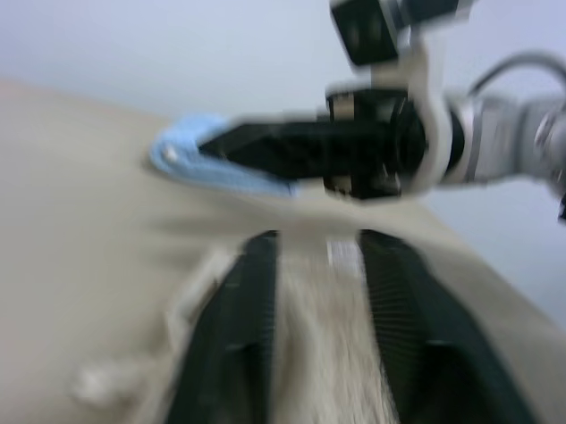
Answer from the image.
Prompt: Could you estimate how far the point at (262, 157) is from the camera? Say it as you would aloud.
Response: one hundred seventy-one millimetres

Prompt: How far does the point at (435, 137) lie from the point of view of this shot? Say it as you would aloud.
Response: one hundred seventy-one millimetres

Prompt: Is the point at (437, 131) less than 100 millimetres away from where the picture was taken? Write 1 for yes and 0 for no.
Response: 0

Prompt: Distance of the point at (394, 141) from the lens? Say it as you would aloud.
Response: one hundred seventy-two millimetres

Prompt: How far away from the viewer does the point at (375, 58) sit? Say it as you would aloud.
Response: one hundred seventy-nine millimetres

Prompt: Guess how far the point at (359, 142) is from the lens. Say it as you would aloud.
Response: one hundred seventy-two millimetres

